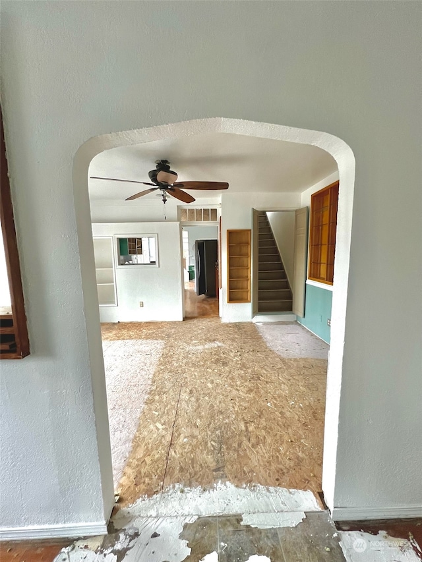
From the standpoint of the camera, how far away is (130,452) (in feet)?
5.22

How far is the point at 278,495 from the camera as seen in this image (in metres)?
1.28

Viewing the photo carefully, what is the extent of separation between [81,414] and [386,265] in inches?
61.9

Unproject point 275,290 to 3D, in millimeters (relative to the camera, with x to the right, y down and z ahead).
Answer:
(1483, 226, 5020)

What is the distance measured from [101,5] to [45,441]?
1.87 metres

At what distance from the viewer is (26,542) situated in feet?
3.61

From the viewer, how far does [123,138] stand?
96 cm

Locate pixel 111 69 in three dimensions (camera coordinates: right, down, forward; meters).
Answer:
(-0.40, -0.84, 0.88)

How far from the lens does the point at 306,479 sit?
1369mm

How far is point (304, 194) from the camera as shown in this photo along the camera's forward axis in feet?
13.1

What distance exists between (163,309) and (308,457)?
11.9 feet

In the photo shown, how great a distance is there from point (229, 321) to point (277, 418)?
2.55 metres

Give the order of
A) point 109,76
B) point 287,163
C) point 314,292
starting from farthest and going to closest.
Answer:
point 314,292 → point 287,163 → point 109,76

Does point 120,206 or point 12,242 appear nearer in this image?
point 12,242

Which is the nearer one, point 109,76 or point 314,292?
point 109,76

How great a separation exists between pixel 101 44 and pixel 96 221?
4.16m

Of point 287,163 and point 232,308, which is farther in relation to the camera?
point 232,308

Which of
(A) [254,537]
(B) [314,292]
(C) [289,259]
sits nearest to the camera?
(A) [254,537]

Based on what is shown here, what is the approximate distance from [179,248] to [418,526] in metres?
4.27

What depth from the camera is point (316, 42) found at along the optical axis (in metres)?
0.88

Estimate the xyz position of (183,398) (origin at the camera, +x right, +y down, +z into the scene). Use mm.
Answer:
(-267, 1152, 2146)

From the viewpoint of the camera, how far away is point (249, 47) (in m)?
0.88

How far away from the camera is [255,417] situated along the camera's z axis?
1.89 m
